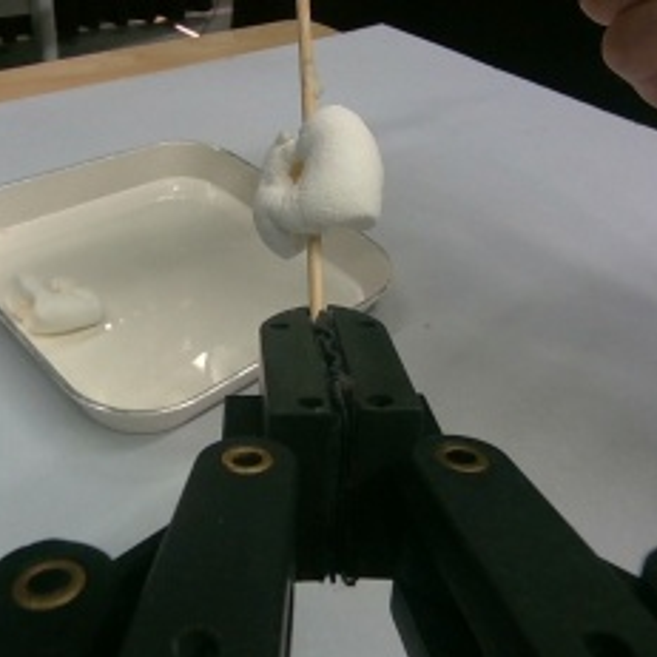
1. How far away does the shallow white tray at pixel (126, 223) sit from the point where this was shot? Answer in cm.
28.9 centimeters
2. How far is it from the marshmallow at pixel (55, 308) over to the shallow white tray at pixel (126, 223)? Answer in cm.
8.2 centimeters
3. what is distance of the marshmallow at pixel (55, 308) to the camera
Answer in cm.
22.1 centimeters
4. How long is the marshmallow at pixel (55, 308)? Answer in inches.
1.2 inches
